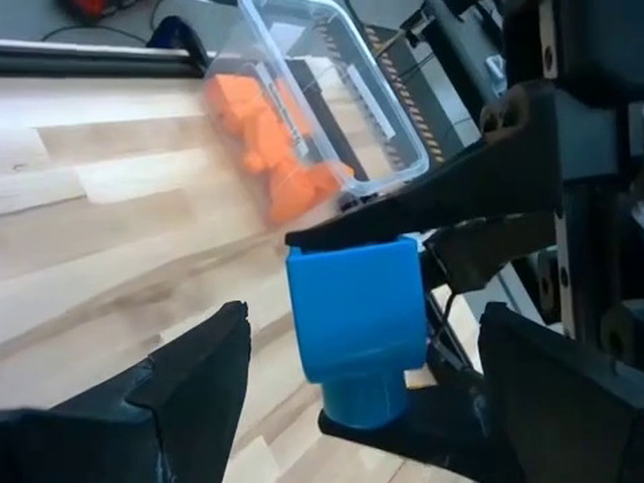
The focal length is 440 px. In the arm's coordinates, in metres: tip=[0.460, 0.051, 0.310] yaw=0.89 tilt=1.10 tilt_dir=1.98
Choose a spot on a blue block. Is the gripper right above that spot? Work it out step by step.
Blue block: at (354, 325)
Where the gripper would land: (367, 321)
Error right in the picture: about -0.007 m
Error up in the picture: about -0.003 m
Picture right, in the arm's axes = (cos(yaw), sin(yaw)) = (cos(0.89), sin(0.89)) = (0.629, 0.777)
Picture up, in the arm's axes = (-sin(yaw), cos(yaw)) = (-0.777, 0.629)
Move = error right * picture right + error up * picture up = -0.007 * (0.629, 0.777) + (-0.003) * (-0.777, 0.629) = (-0.002, -0.007) m
Goal = tip + move = (0.460, 0.051) + (-0.002, -0.007) = (0.458, 0.044) m
Distance to move = sqrt((-0.002)^2 + (-0.007)^2) = 0.007 m
Lined up (within 0.02 m)? 0.007 < 0.02, so yes
